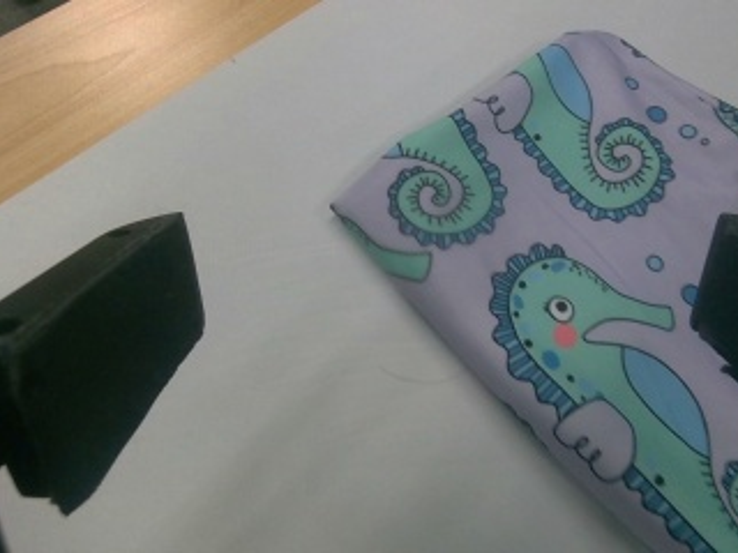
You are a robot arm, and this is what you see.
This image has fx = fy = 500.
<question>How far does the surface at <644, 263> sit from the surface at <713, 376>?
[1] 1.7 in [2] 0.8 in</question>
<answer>1</answer>
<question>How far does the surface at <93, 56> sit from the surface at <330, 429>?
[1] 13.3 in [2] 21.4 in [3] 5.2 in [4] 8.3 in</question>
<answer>4</answer>
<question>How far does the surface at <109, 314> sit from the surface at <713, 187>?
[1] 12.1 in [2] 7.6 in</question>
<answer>2</answer>
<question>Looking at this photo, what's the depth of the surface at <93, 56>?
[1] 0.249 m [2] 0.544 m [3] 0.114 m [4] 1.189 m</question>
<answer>1</answer>
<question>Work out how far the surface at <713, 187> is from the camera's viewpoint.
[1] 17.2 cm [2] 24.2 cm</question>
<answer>1</answer>
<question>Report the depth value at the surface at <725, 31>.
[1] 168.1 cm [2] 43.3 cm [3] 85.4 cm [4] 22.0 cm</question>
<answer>4</answer>
